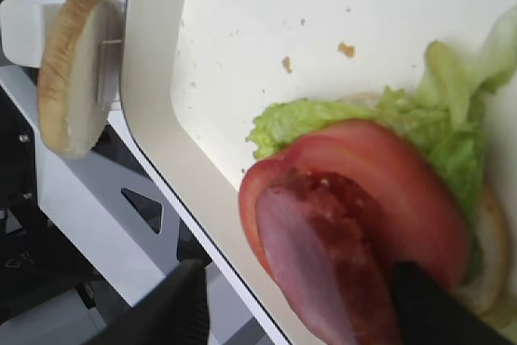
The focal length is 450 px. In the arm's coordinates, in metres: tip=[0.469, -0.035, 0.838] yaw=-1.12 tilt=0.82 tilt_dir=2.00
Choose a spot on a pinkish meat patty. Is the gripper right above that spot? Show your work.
Pinkish meat patty: at (327, 259)
Spot straight below the gripper: (313, 288)
Offset right in the image ≈ 0.007 m
Offset up in the image ≈ 0.013 m
Image right, in the arm's axes = (cos(yaw), sin(yaw)) = (cos(-1.12), sin(-1.12)) = (0.436, -0.900)
Image up, in the arm's axes = (-sin(yaw), cos(yaw)) = (0.900, 0.436)
Move = offset right * image right + offset up * image up = 0.007 * (0.436, -0.900) + 0.013 * (0.900, 0.436) = (0.015, -0.001) m
Target = tip + move = (0.469, -0.035) + (0.015, -0.001) = (0.484, -0.036) m
Distance to move = sqrt(0.015^2 + (-0.001)^2) = 0.015 m
Lined up (within 0.02 m)? 0.015 < 0.02, so yes
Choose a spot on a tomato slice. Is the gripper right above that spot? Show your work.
Tomato slice: at (410, 194)
Spot straight below the gripper: (313, 288)
Offset right in the image ≈ 0.015 m
Offset up in the image ≈ 0.026 m
Image right, in the arm's axes = (cos(yaw), sin(yaw)) = (cos(-1.12), sin(-1.12)) = (0.436, -0.900)
Image up, in the arm's axes = (-sin(yaw), cos(yaw)) = (0.900, 0.436)
Move = offset right * image right + offset up * image up = 0.015 * (0.436, -0.900) + 0.026 * (0.900, 0.436) = (0.030, -0.002) m
Target = tip + move = (0.469, -0.035) + (0.030, -0.002) = (0.499, -0.037) m
Distance to move = sqrt(0.030^2 + (-0.002)^2) = 0.030 m
Lined up (within 0.02 m)? 0.030 >= 0.02, so no
